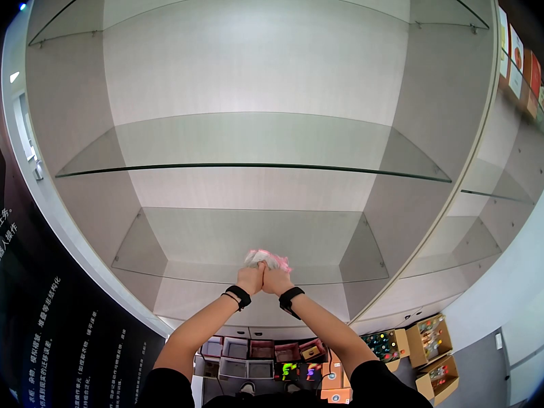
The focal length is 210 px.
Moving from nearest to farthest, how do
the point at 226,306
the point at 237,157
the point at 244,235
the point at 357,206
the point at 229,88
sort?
the point at 226,306 → the point at 229,88 → the point at 237,157 → the point at 357,206 → the point at 244,235

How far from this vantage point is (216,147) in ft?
2.076

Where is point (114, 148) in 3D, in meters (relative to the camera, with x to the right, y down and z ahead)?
(-0.555, -0.200, 0.567)

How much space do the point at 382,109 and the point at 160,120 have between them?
72.1 cm

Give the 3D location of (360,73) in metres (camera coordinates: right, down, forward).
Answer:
(0.273, -0.405, 0.512)

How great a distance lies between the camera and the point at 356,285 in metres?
0.873

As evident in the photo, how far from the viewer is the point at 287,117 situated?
58.6cm

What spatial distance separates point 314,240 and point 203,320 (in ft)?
2.421

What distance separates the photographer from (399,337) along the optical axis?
107.5cm

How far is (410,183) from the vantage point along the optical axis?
52.5 cm

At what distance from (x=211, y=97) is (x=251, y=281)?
0.519m

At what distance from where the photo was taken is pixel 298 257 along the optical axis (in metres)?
1.094

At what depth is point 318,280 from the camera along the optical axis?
1.258m

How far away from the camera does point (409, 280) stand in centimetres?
109.6

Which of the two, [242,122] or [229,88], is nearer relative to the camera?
[229,88]

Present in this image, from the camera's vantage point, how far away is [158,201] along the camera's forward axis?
0.790 metres

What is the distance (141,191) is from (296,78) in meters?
0.725

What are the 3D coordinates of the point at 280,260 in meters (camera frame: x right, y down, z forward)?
(0.025, 0.172, 0.619)

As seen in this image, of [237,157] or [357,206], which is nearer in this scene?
[237,157]

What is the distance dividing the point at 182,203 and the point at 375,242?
0.778 m

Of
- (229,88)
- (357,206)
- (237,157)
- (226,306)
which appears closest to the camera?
(226,306)

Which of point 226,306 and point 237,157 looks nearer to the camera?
point 226,306

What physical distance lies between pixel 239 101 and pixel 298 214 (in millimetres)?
513
